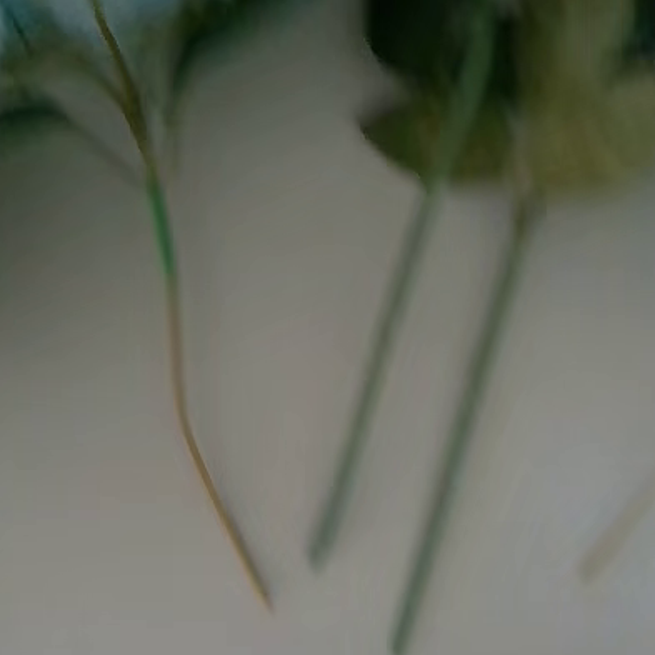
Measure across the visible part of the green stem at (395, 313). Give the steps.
True size ≈ 21.2 cm
Opposite edges: (315, 562), (492, 17)
Size in pixels = √((492 − 315)² + (562 − 17)²) = 573 px
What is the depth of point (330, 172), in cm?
22.8
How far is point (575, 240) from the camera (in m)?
0.265
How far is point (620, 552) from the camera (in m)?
0.324
